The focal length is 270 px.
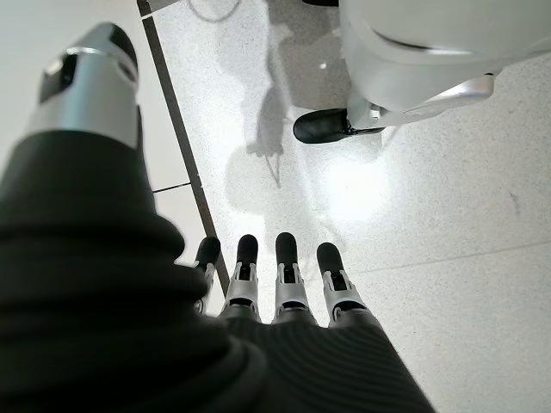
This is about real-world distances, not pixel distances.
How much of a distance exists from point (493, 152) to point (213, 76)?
22.94 inches

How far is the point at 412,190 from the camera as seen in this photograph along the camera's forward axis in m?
0.549

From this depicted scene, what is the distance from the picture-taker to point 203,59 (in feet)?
1.964

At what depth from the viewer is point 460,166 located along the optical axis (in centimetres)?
54.1

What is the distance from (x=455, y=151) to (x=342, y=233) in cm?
27.0

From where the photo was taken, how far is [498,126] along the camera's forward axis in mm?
537

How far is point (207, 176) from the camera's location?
60.3 centimetres

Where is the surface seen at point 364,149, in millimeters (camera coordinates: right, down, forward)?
(220, -90, 560)

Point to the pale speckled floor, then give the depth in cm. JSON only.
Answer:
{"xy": [447, 215], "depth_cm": 54.2}

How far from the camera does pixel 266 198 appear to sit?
58.9cm

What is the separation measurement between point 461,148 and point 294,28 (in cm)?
41.2

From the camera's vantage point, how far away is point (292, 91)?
1.893ft

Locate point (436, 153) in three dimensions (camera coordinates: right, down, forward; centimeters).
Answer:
(35.4, -7.8, 54.5)

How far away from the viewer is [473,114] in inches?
21.28

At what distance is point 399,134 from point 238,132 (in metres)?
0.329
